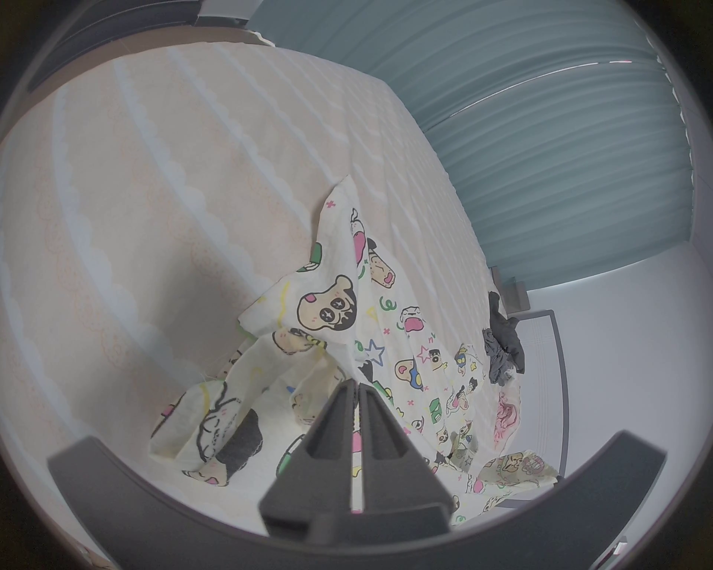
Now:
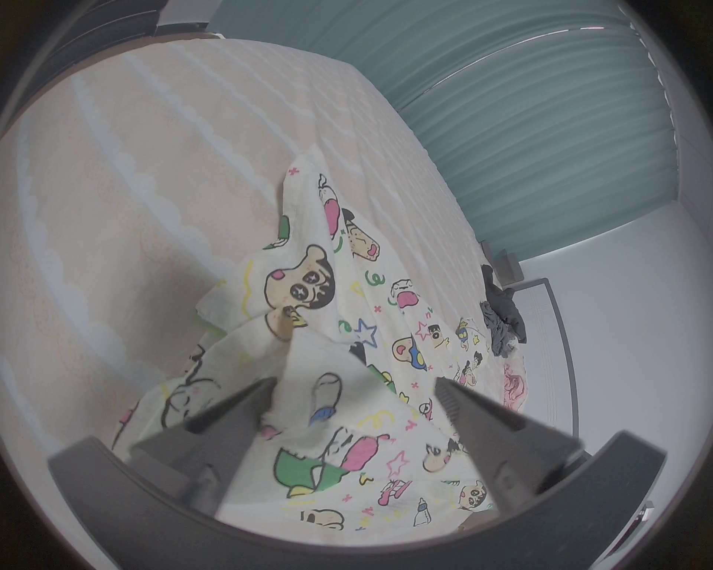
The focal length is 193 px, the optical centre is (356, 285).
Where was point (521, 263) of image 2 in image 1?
[529, 292]
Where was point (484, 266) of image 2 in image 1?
[491, 293]
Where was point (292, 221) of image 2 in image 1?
[324, 249]
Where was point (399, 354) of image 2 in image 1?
[400, 373]
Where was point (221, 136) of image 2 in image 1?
[265, 157]
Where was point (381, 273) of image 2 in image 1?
[394, 299]
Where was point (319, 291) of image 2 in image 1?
[343, 316]
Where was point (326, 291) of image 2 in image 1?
[349, 316]
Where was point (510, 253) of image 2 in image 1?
[519, 281]
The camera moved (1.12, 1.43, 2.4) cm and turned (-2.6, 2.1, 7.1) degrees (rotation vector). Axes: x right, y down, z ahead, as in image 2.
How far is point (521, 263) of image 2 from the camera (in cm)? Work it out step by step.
Match in image 1: (529, 292)
Lens distortion: too large to triangulate
Estimated depth ~ 155.1 cm
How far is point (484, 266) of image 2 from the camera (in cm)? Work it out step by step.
Match in image 1: (491, 293)
Lens distortion: too large to triangulate
Estimated depth ~ 93.6 cm
